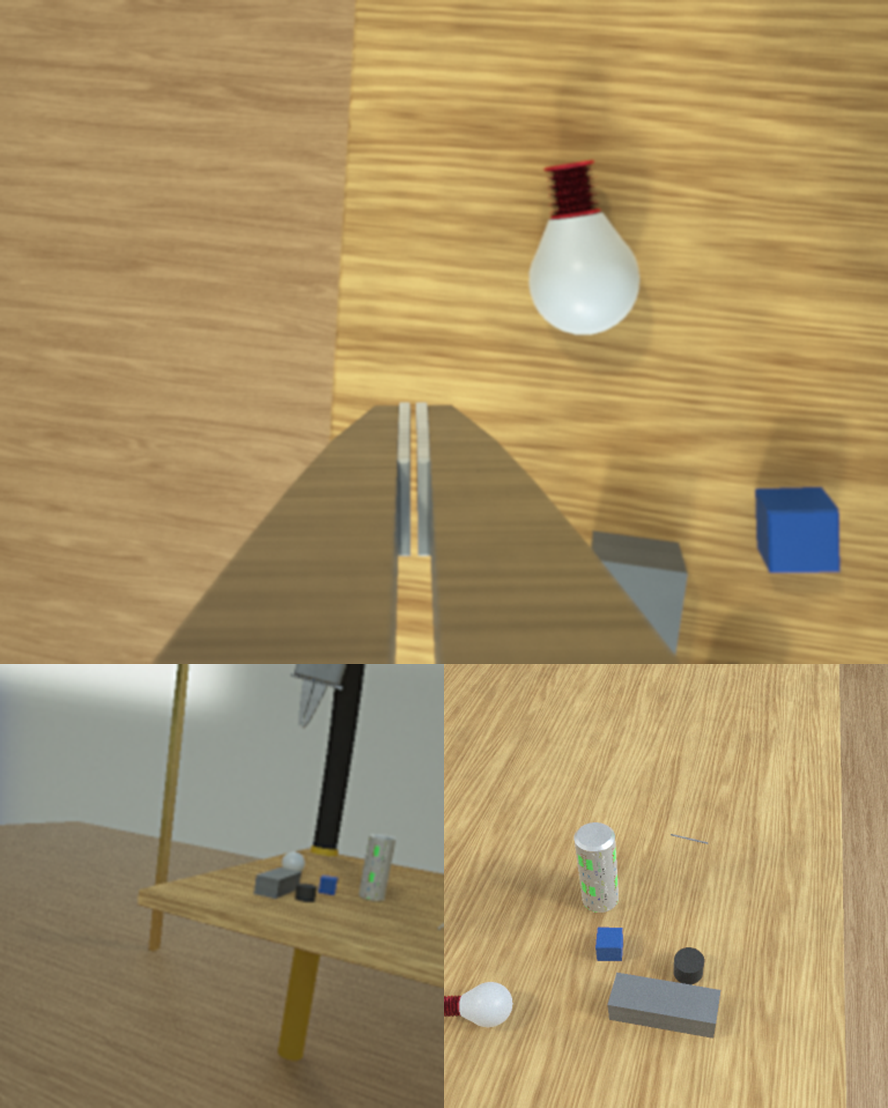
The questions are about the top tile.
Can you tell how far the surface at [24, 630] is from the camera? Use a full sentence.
The camera is separated from the surface at [24, 630] by 140.0 centimeters.
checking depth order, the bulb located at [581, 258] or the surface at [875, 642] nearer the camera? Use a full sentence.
Comparing the bulb located at [581, 258] and the surface at [875, 642], the smaller distance from the camera belongs to the bulb located at [581, 258].
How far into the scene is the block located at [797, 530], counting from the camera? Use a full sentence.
From where the picture was taken, the block located at [797, 530] is about 44.3 centimeters away.
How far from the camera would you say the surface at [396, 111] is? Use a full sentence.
The image puts the surface at [396, 111] at a depth of 46.5 centimeters.
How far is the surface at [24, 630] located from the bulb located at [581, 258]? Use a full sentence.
The Euclidean distance from the surface at [24, 630] to the bulb located at [581, 258] measures 133.9 centimeters.
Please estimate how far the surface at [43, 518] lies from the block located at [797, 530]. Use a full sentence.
A string stretched from the surface at [43, 518] to the block located at [797, 530] would measure 123.1 centimeters.
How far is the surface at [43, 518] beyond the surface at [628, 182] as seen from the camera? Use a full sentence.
The camera's distance to the surface at [43, 518] is greater than its distance to the surface at [628, 182] by 90.1 centimeters.
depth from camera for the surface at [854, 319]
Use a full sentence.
Relative to the camera, the surface at [854, 319] sits at a depth of 45.3 centimeters.
